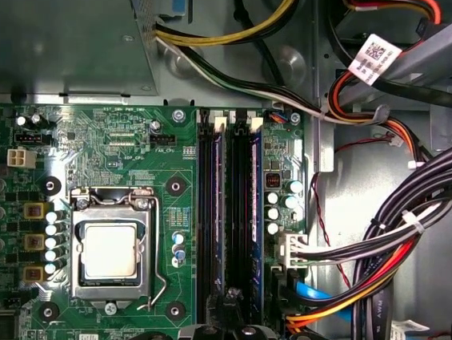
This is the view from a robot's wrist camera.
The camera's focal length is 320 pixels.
Based on the image, is the CPU socket at 114,236 less than 4 in across?
A) Yes
B) No
A
Which lateral direction should the motherboard at 93,238 be displaced in so that it is horizontally centred in the frame, the camera remaining stationary?
A) right
B) left
A
From the CPU socket at 114,236, in which camera directions and by how much does the motherboard at 93,238 lie? Left/right, up/down, forward/back please.
Left by 0.5 in, down by 0.1 in and back by 0.0 in
